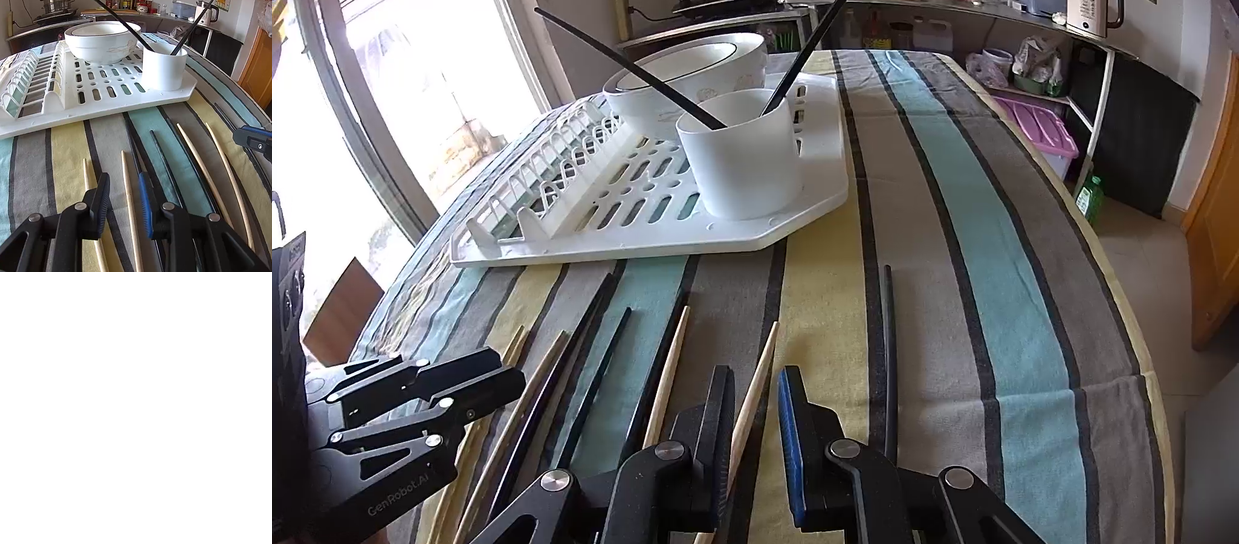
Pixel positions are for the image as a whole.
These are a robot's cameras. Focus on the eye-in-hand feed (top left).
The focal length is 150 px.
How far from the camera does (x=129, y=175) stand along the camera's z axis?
14.8 cm

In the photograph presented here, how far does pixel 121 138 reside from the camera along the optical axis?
17.5 cm

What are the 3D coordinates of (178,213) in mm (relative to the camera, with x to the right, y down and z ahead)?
(23, 41, 72)

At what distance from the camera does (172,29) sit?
1345 millimetres

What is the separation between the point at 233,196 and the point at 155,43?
24.8 centimetres

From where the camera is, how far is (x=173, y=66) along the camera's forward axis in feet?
0.638

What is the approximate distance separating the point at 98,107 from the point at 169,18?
1.254 meters

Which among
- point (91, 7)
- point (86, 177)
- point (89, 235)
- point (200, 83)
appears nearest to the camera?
point (89, 235)

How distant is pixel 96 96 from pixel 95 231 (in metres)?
0.187

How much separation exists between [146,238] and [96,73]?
26.1 centimetres

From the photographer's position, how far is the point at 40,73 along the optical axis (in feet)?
0.833

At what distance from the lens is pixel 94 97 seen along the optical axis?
21.0 centimetres

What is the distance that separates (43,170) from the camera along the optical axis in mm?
138

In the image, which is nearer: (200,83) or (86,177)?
(86,177)

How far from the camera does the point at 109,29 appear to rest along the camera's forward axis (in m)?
0.279

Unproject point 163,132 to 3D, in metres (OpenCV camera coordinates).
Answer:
(0.033, -0.004, 0.187)

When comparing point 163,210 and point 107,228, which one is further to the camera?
point 107,228
